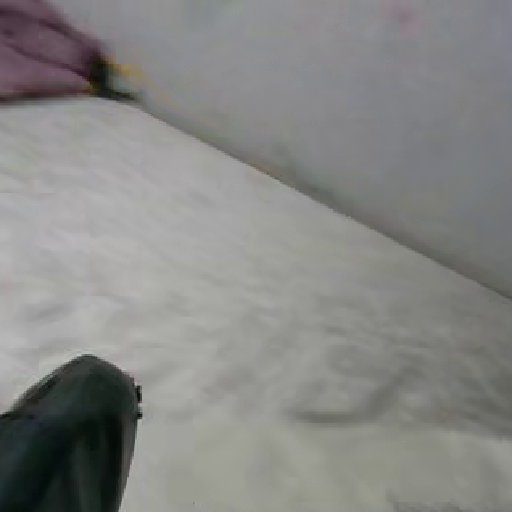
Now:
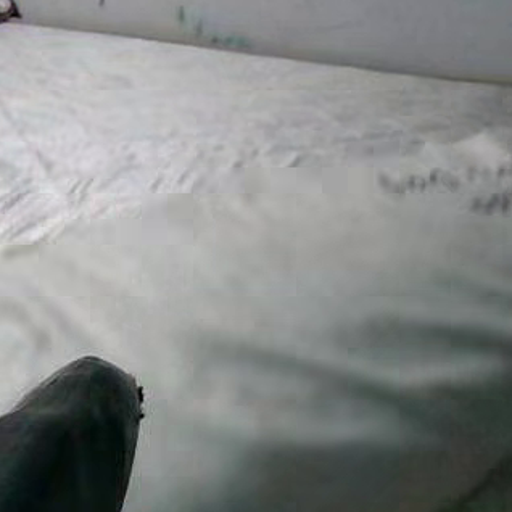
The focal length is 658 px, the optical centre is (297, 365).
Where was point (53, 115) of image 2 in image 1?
[126, 221]
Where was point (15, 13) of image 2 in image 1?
[133, 97]
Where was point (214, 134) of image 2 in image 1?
[269, 293]
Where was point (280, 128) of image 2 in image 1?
[334, 305]
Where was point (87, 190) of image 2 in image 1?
[126, 324]
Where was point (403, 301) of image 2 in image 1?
out of view
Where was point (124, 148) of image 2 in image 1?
[176, 283]
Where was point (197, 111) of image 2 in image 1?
[261, 260]
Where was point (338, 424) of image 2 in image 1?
out of view
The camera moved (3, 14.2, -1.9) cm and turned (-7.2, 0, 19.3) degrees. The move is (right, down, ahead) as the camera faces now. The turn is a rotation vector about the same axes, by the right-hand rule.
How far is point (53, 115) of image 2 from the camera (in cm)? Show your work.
Match in image 1: (126, 221)
Lens distortion: small
Corrected for the turn = (126, 221) rotated by (7.2, 0, -19.3) degrees = (68, 201)
Disparity in y = 201 - 115 = 86 px
Pixels from centre = 201 - 365 = -164 px
Depth = (focal length · move down - pixels from centre · move ahead) / disparity = (658 · 14.2 - (-164) · (-1.9)) / 86 = (9343.6 - 311.6) / 86 = 9032 / 86 = 105.0 cm
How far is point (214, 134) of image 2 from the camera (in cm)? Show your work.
Match in image 1: (269, 293)
Lens distortion: small
Corrected for the turn = (269, 293) rotated by (7.2, 0, -19.3) degrees = (232, 223)
Disparity in y = 223 - 134 = 89 px
Pixels from centre = 223 - 365 = -142 px
Depth = (focal length · move down - pixels from centre · move ahead) / disparity = (658 · 14.2 - (-142) · (-1.9)) / 89 = (9343.6 - 269.8) / 89 = 9073.8 / 89 = 102.0 cm
